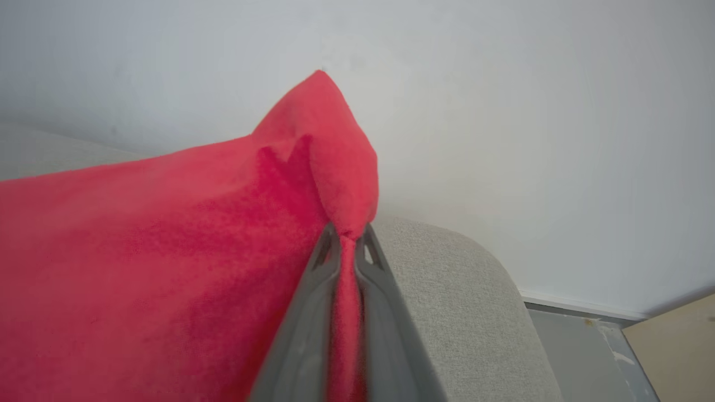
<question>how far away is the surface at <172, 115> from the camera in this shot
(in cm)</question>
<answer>It's roughly 32 centimeters from the lens.</answer>
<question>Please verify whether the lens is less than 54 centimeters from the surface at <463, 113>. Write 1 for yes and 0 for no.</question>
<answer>1</answer>
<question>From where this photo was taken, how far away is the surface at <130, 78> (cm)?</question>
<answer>It's roughly 29 centimeters from the lens.</answer>
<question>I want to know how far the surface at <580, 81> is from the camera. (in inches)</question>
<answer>That's 11 inches.</answer>
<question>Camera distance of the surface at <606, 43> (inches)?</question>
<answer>Looks like 10 inches.</answer>
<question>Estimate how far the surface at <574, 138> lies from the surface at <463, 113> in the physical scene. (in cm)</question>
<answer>Somewhere around 15 centimeters.</answer>
